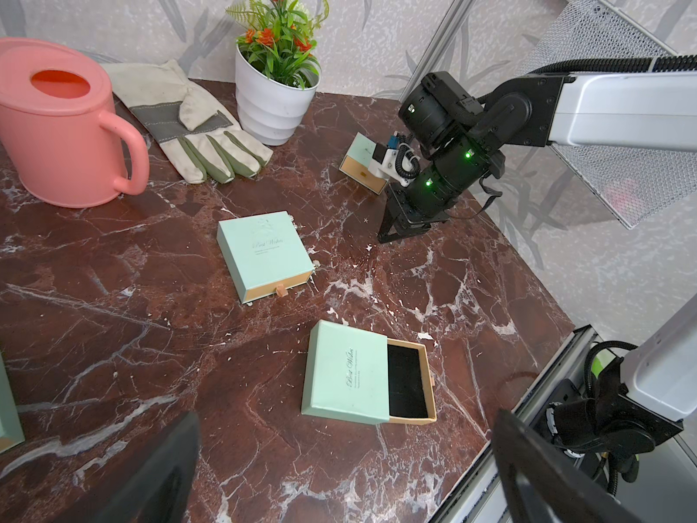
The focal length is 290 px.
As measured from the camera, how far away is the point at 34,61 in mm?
255

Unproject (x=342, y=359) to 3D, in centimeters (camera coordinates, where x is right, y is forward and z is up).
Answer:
(-0.7, 33.2, -10.4)

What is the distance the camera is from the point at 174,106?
1.499ft

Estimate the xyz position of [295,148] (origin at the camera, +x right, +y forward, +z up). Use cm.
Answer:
(-9.9, 54.5, 19.7)

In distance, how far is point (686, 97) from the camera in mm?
237

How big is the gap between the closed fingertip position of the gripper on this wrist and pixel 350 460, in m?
0.267

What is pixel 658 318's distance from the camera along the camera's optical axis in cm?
58.6

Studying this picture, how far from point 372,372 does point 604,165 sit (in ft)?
1.766

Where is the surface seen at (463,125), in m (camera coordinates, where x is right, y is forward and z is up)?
(0.135, 0.344, 0.149)

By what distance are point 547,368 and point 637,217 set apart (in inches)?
11.02

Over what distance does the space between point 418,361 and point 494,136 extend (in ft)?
0.885

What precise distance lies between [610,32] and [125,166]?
818 mm

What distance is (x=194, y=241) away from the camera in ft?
1.200

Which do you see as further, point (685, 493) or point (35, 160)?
point (685, 493)

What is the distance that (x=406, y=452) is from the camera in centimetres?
34.7

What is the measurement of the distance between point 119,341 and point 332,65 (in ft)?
2.191

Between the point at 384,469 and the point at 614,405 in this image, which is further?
the point at 614,405

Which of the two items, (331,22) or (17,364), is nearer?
(17,364)

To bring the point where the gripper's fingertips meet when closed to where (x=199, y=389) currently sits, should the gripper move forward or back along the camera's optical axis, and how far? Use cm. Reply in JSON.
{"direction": "forward", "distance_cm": 19.4}

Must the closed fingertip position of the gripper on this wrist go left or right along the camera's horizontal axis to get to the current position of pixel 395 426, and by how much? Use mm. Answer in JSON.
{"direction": "right", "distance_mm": 58}

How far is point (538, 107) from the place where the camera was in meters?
0.286

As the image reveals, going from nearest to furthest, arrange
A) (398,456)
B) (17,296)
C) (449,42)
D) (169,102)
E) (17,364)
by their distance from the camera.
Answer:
(17,364), (17,296), (398,456), (169,102), (449,42)

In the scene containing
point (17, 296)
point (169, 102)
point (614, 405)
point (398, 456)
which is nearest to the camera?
point (17, 296)

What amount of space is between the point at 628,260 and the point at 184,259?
806mm

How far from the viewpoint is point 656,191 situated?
1.573ft

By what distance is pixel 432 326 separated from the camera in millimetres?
466

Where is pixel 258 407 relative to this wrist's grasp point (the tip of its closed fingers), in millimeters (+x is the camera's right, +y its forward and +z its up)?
(-93, 208, -92)
